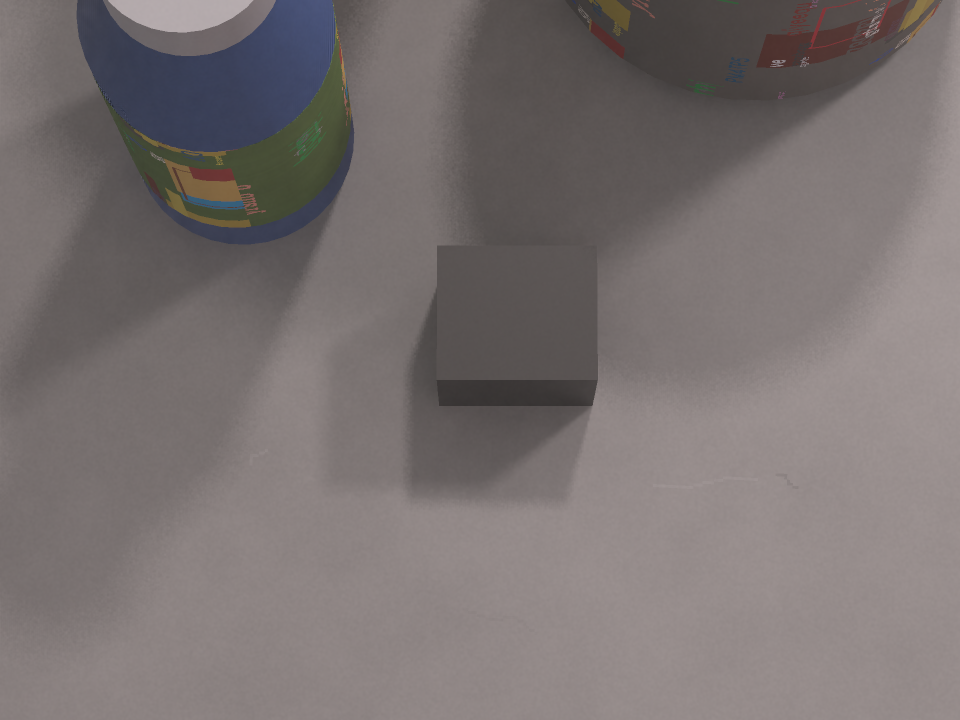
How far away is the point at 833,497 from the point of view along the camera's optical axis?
0.570 meters

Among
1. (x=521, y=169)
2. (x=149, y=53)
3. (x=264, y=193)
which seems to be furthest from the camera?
(x=521, y=169)

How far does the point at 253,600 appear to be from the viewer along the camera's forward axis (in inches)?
22.30

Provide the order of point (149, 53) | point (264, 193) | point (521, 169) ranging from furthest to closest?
point (521, 169) > point (264, 193) > point (149, 53)

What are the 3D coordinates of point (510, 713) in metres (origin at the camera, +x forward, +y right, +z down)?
(0.562, 0.006, 0.067)

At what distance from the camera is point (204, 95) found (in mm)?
487

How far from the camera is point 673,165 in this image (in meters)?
0.582

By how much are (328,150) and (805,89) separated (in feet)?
0.312

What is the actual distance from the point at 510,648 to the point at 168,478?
0.073 metres

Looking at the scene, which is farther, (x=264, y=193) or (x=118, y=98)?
(x=264, y=193)

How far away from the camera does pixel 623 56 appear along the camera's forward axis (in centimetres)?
57.8

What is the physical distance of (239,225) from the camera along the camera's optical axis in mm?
562

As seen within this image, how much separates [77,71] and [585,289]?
114 mm

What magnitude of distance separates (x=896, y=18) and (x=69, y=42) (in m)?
0.162

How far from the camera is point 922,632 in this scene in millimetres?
565

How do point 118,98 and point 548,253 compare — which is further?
point 548,253

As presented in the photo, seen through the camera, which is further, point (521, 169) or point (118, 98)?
point (521, 169)

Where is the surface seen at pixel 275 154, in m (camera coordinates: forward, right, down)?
(0.521, -0.036, -0.036)

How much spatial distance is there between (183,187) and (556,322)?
72mm

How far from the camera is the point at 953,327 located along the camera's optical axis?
576 millimetres

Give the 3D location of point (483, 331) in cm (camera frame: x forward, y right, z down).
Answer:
(54.6, 0.1, -0.5)

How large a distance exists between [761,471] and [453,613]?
2.56 inches

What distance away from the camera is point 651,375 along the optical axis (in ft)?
1.883
